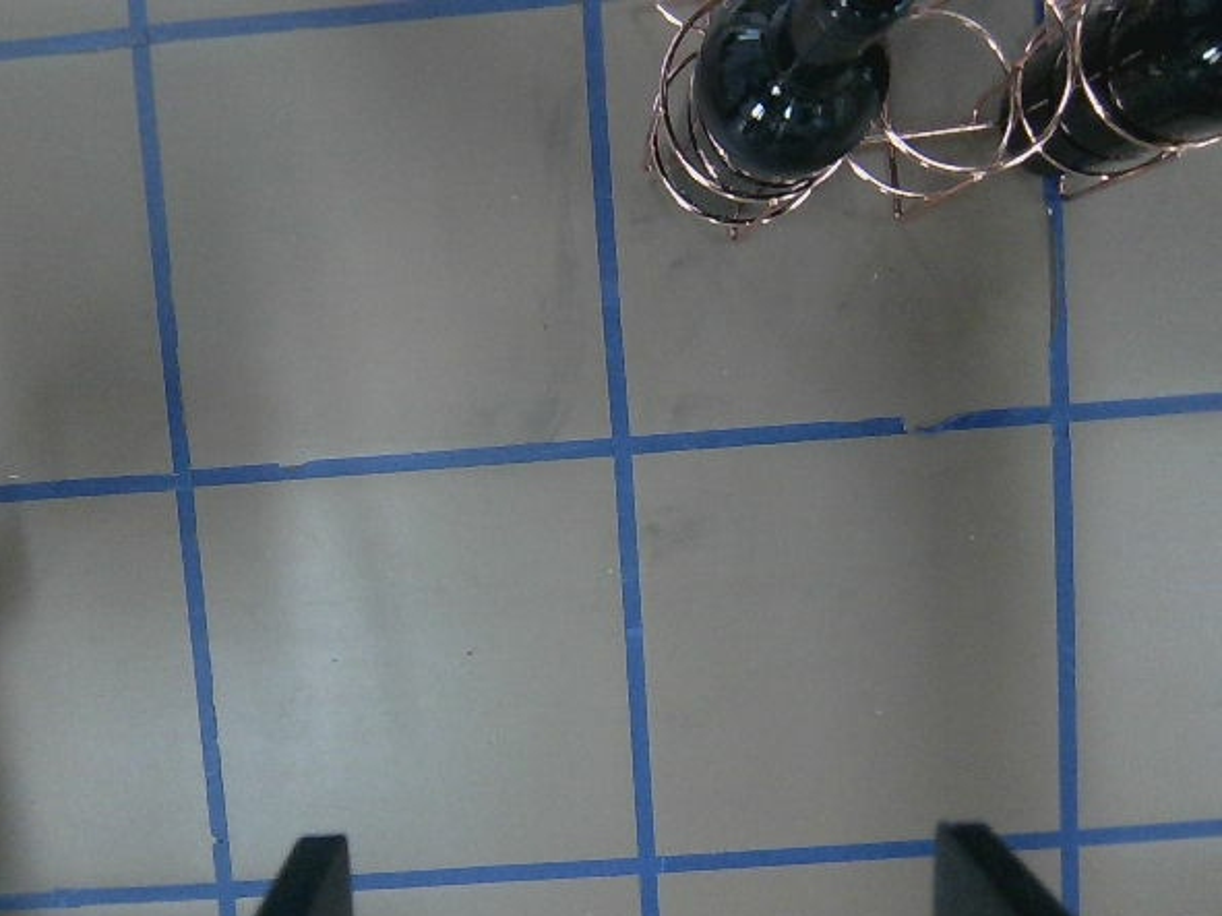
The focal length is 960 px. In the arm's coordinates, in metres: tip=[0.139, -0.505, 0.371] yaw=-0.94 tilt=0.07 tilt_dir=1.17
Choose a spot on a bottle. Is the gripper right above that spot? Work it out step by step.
Bottle: pixel (792, 73)
Spot straight below the gripper: (613, 577)
Offset right in the picture ≈ 0.062 m
Offset up in the picture ≈ 0.197 m
Picture right, in the arm's axes = (cos(yaw), sin(yaw)) = (cos(-0.94), sin(-0.94)) = (0.590, -0.808)
Picture up, in the arm's axes = (-sin(yaw), cos(yaw)) = (0.808, 0.590)
Move = offset right × picture right + offset up × picture up = 0.062 × (0.590, -0.808) + 0.197 × (0.808, 0.590) = (0.196, 0.066) m
Goal = tip + move = (0.139, -0.505) + (0.196, 0.066) = (0.335, -0.439) m
Distance to move = √(0.196² + 0.066²) = 0.207 m
Lined up (within 0.02 m)? 0.207 ≥ 0.02, so no
